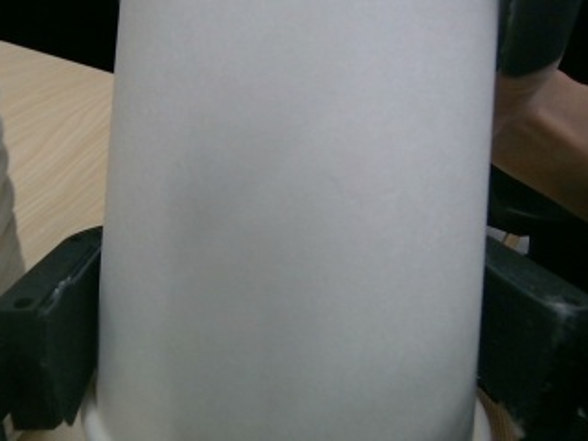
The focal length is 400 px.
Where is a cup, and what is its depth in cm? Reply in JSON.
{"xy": [296, 184], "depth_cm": 5.4}
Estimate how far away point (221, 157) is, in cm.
5.6
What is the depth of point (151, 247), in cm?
6.3
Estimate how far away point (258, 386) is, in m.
0.061
